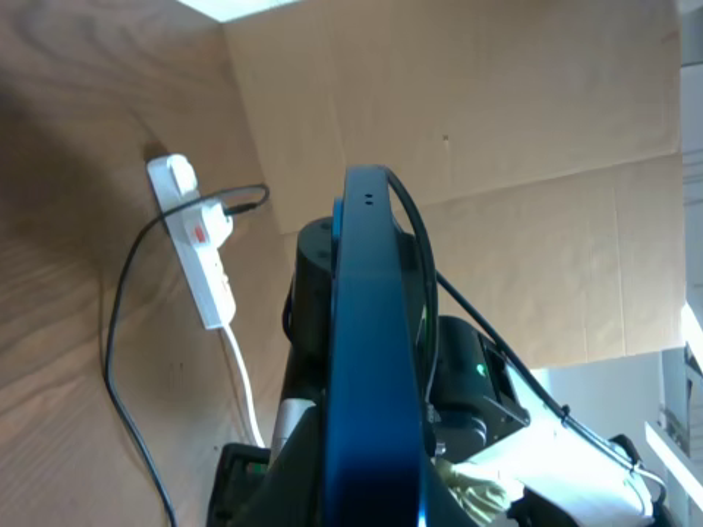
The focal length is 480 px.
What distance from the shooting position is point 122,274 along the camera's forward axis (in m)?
0.43

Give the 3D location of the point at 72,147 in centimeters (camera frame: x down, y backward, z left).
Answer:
(-9.8, -39.9, 23.4)

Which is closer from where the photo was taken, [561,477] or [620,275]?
[561,477]

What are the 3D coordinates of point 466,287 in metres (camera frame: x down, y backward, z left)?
(0.049, -0.964, -0.233)

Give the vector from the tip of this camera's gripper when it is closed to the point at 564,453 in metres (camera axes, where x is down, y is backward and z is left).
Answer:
(0.091, -0.213, -0.139)

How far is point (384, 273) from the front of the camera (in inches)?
3.90

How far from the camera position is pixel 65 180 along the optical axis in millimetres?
381

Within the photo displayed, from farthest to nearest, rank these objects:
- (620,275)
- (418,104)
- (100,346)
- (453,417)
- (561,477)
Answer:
(620,275) → (418,104) → (100,346) → (561,477) → (453,417)

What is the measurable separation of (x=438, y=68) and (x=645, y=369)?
11.079ft

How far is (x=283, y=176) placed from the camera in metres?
0.93

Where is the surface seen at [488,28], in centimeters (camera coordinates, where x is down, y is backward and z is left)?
(-40.8, -81.8, -23.7)

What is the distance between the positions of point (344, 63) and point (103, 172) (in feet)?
1.81

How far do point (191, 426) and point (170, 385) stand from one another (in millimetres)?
54

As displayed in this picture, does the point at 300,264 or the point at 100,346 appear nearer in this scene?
the point at 300,264

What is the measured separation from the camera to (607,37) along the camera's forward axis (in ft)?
2.63

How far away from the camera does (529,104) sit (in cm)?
84.7

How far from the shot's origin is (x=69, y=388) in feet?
1.13

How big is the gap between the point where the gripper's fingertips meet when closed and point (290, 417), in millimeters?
168

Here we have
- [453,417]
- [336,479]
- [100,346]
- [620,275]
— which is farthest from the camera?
[620,275]

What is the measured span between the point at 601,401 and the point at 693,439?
0.67 metres

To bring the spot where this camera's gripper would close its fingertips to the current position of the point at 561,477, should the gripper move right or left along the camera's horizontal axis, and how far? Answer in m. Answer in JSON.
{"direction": "right", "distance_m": 0.143}

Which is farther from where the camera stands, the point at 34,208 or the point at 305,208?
the point at 305,208

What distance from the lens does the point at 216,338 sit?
0.59 meters

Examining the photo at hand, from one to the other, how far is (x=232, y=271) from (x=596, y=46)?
0.72 metres

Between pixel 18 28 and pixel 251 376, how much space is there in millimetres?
473

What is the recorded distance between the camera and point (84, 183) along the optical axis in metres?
0.40

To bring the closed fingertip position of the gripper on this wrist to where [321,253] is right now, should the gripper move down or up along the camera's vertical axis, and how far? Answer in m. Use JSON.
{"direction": "up", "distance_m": 0.039}
